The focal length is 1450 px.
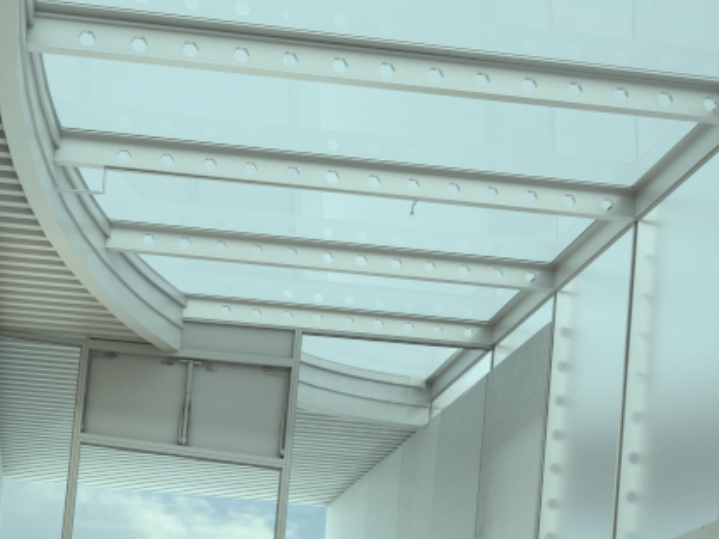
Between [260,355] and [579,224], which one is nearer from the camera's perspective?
[579,224]

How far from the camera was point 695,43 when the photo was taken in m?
9.56

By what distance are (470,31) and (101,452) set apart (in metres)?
5.89

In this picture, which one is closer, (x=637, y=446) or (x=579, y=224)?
(x=637, y=446)

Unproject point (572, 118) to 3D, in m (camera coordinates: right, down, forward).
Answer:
(1.42, -0.94, 10.53)

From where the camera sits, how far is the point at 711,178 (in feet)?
34.2

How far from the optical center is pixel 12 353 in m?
13.7

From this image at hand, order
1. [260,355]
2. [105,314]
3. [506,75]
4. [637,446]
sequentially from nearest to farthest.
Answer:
[506,75], [637,446], [105,314], [260,355]

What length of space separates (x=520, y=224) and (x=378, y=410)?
2766mm

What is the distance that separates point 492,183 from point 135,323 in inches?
141

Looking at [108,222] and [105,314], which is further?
[105,314]

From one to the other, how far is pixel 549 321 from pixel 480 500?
77.9 inches

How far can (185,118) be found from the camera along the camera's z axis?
10.6 m

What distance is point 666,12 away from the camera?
30.3ft

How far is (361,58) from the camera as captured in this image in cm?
958

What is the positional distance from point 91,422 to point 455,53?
567cm

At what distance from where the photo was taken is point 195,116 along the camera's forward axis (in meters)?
10.6

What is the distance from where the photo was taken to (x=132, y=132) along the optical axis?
1080 cm

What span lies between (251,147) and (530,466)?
12.6ft

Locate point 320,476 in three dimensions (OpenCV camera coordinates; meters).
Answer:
(-0.36, 1.92, 13.93)

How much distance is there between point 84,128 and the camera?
1076 centimetres

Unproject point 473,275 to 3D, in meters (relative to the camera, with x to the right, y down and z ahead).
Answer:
(0.98, 0.08, 13.07)

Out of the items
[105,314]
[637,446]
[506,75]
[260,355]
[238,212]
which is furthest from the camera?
[260,355]
